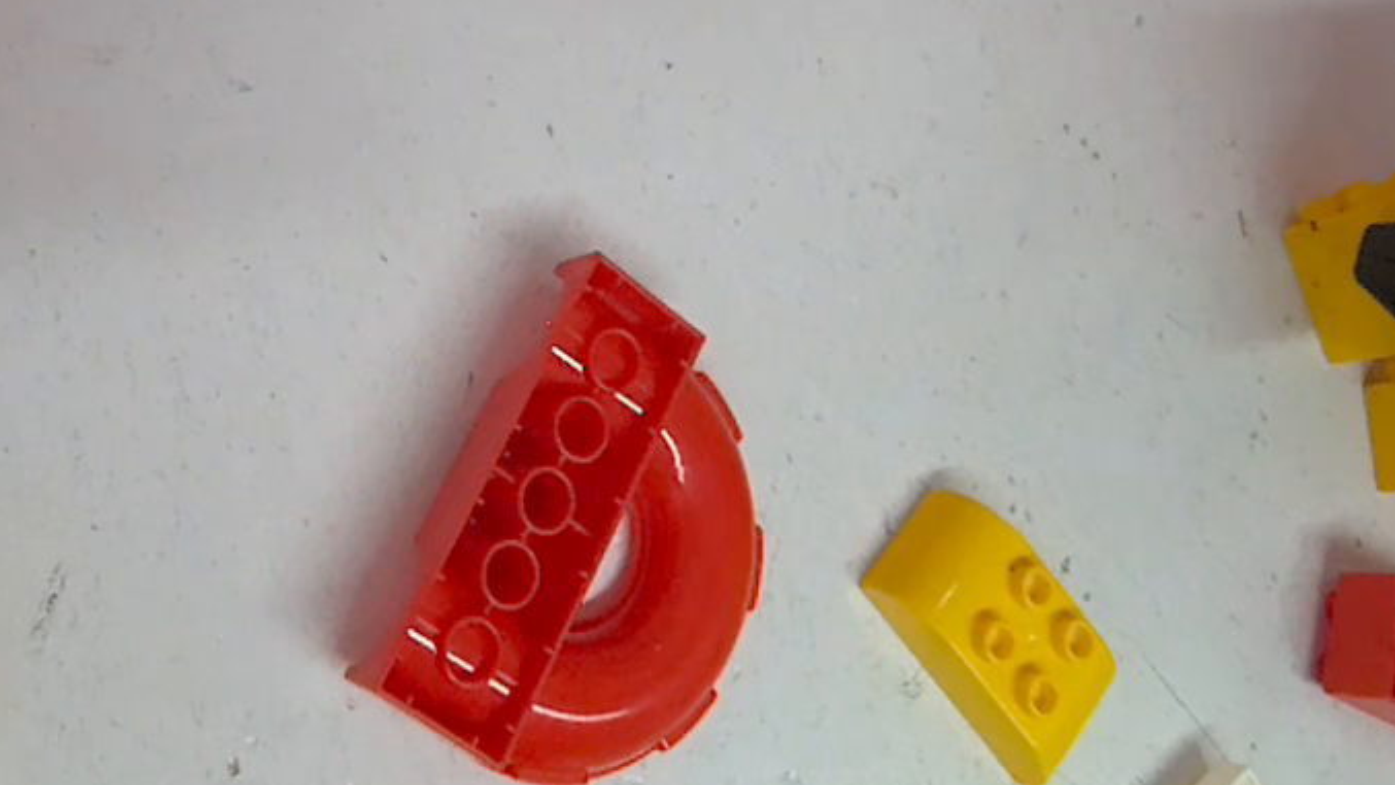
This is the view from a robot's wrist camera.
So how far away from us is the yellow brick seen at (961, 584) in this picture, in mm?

318 mm from the camera.

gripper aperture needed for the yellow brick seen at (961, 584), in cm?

3.6 cm or so.

